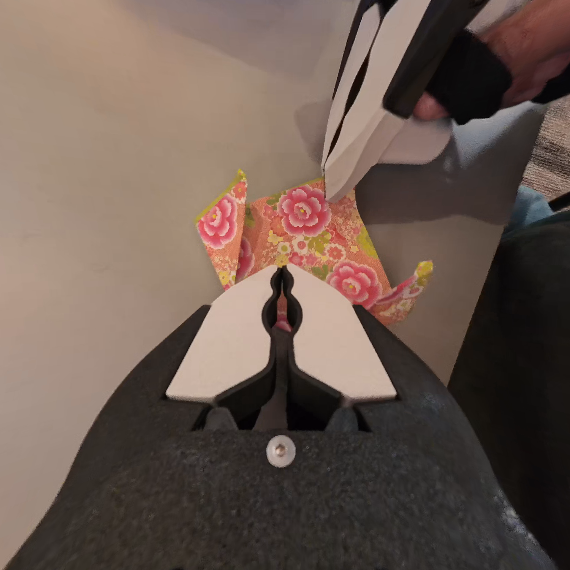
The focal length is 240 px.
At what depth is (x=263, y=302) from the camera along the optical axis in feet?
0.316

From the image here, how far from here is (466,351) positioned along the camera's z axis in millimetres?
150

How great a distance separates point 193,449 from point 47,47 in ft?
0.963

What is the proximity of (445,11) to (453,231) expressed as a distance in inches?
4.55

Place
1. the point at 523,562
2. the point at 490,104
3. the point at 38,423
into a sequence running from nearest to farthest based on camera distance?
the point at 523,562, the point at 490,104, the point at 38,423

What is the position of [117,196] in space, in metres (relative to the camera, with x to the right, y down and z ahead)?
(-0.112, -0.059, 0.160)

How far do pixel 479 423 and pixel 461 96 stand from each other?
0.562ft

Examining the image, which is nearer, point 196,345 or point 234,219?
point 196,345

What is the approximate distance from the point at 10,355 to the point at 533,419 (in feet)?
0.977

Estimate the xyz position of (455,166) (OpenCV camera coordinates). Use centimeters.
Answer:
(12.0, -8.4, 16.8)

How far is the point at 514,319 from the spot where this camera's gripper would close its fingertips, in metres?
0.147

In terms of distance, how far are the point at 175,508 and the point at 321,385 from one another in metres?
0.040

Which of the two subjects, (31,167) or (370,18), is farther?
(31,167)

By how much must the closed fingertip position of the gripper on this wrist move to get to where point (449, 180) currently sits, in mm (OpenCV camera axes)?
(116, -63, 23)

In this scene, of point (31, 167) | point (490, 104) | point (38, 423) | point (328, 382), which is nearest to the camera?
point (328, 382)

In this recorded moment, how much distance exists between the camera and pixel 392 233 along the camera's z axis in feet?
0.523

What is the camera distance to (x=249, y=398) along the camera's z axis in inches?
2.70

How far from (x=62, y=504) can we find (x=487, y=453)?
19.1cm

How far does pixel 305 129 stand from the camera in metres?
0.172

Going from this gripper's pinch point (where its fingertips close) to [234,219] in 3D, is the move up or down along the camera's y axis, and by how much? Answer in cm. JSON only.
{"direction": "up", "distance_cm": 2.8}

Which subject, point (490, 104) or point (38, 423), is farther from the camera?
point (38, 423)

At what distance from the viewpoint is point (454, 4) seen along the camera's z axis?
0.251ft

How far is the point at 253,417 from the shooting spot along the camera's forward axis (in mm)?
138

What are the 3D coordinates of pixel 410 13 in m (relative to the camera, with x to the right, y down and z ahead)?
(0.048, -0.104, 0.091)

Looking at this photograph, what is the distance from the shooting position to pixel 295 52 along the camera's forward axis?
0.599 feet

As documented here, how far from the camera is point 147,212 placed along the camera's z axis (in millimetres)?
159

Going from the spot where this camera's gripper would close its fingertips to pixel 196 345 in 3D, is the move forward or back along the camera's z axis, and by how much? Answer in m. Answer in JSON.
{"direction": "back", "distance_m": 0.065}
